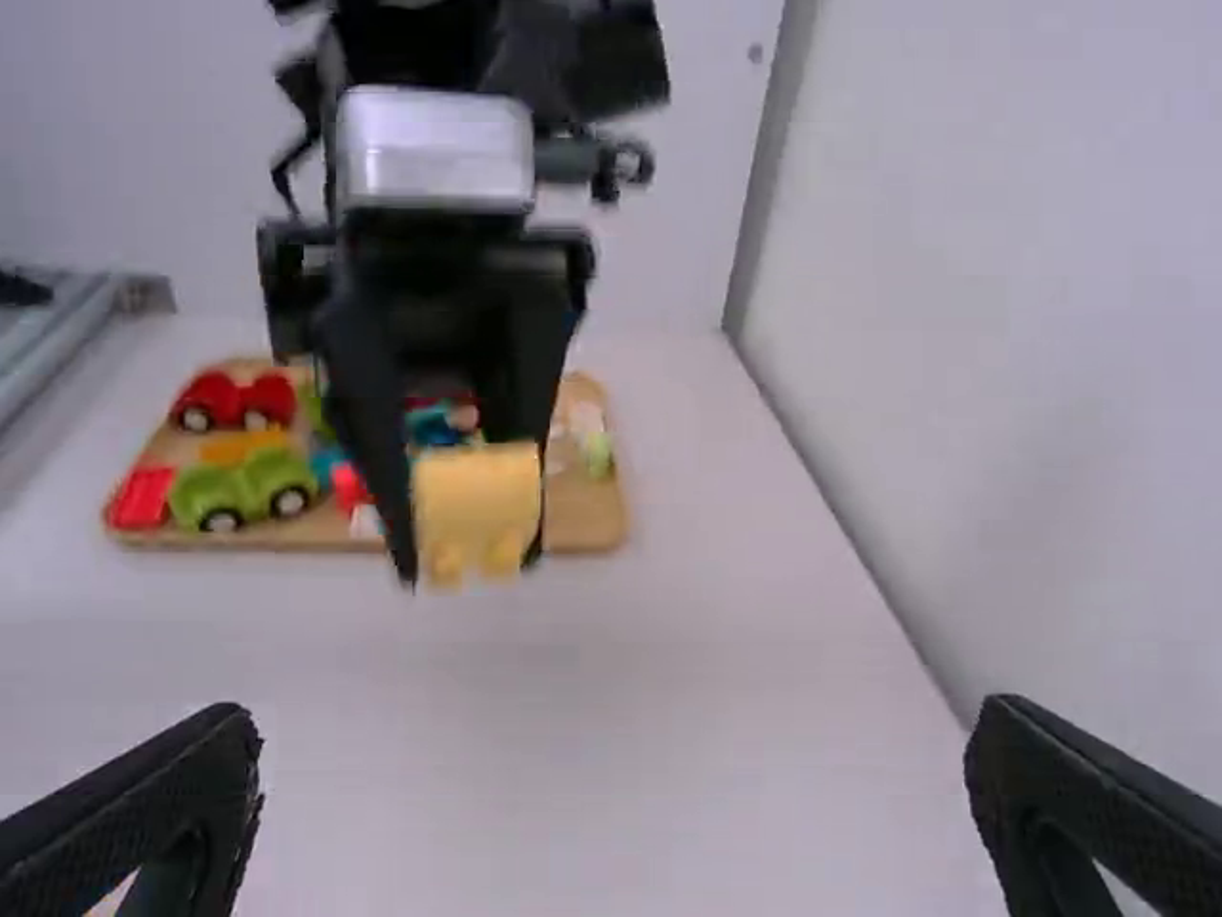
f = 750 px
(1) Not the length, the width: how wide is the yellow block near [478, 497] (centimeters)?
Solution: 3.4
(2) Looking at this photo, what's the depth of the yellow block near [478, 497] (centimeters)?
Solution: 19.6
